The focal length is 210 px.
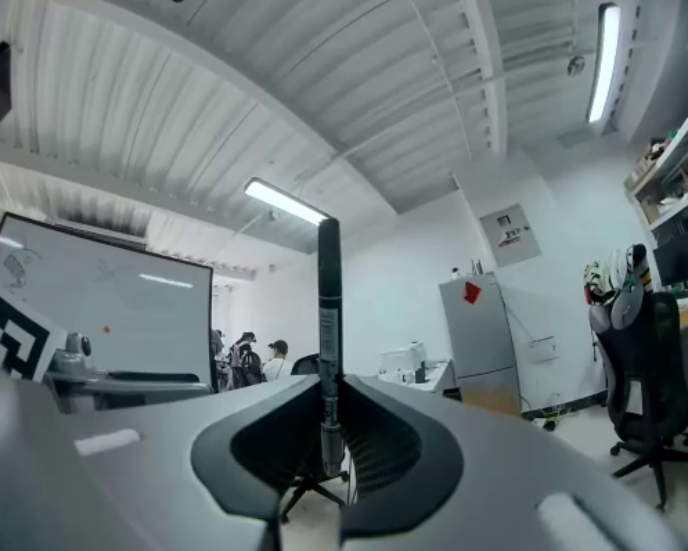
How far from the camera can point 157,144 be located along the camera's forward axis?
48.43 inches

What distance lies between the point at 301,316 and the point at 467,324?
8.601 feet

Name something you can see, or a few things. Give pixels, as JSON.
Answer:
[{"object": "dark marker", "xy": [328, 324]}]

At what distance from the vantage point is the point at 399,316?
2512mm

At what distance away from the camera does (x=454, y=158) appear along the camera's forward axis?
2.063 meters

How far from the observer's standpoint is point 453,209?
91.36 inches

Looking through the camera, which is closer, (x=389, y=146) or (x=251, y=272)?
(x=389, y=146)

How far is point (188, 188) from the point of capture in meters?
1.837

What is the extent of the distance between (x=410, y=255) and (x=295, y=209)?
1.490m

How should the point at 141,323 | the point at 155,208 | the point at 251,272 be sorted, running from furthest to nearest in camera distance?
the point at 251,272 > the point at 155,208 > the point at 141,323

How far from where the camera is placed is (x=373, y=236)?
2.930 metres

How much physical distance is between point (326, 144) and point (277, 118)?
0.450 metres

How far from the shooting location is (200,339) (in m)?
0.964

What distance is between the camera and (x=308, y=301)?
3.459 meters

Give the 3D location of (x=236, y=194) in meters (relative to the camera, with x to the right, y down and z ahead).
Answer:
(-1.224, -0.928, 2.117)

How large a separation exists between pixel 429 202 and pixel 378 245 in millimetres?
882

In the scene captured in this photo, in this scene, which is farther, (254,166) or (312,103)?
(254,166)

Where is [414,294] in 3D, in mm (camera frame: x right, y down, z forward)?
(848, 224, 2444)
